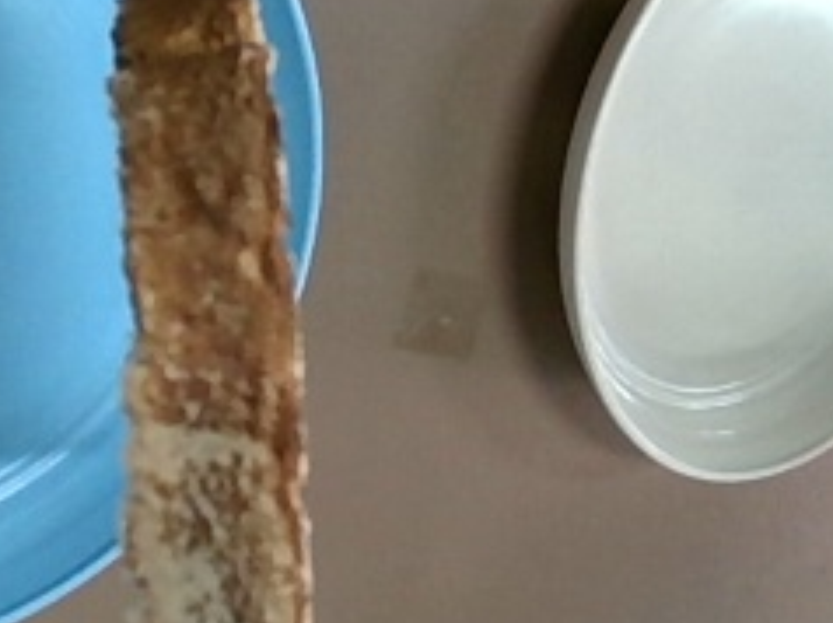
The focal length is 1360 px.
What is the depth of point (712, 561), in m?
0.485
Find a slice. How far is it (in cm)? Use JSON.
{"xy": [211, 460], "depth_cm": 12.4}
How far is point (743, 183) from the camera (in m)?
0.433
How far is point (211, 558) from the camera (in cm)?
12.5
